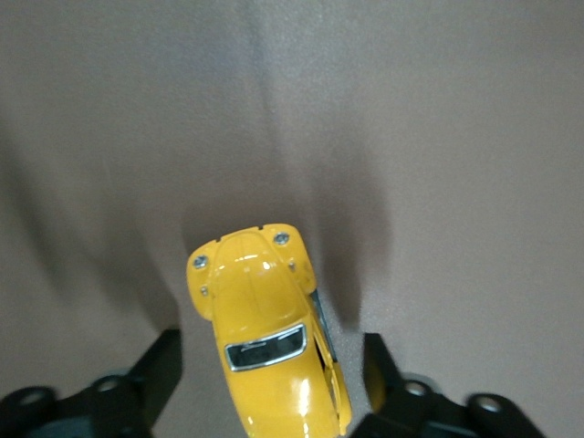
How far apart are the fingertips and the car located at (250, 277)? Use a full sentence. Distance from the claw tips to the car located at (250, 277) is estimated at 60 mm.
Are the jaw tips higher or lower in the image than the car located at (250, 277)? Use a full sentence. In the image, the jaw tips appear lower than the car located at (250, 277).
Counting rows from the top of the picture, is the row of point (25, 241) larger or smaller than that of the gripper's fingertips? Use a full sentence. The row number is smaller for point (25, 241).
